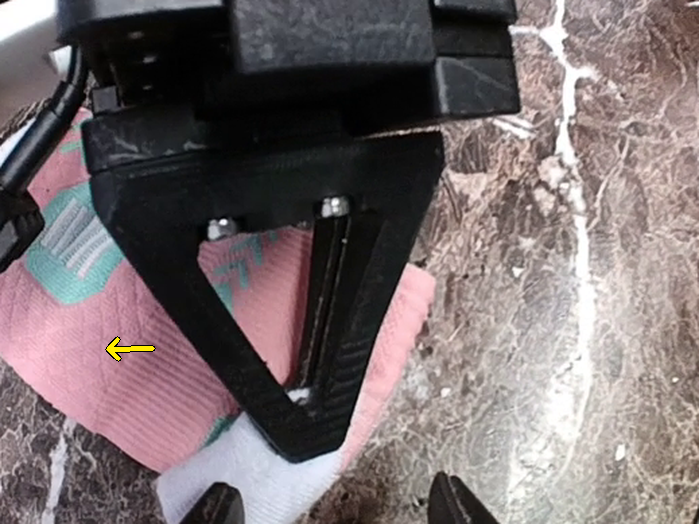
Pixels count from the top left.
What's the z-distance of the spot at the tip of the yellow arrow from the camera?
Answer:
0.132 meters or so.
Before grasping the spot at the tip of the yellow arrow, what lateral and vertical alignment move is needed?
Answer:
0.070 meters left and 0.004 meters up in the end effector's frame.
